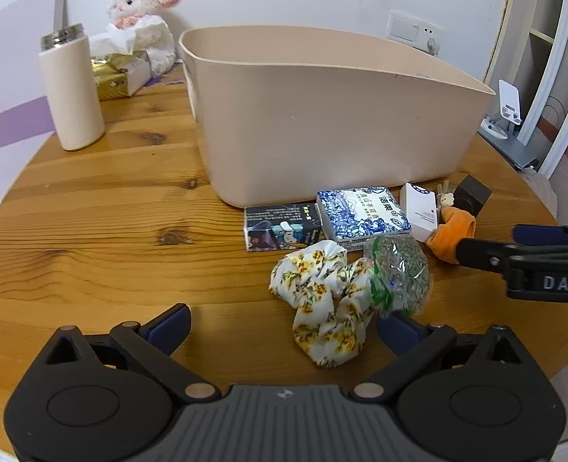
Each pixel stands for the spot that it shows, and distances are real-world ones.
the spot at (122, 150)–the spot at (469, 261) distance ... 13.4 inches
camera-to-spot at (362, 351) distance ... 6.1 inches
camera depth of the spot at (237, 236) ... 8.2 inches
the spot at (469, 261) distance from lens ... 6.0 inches
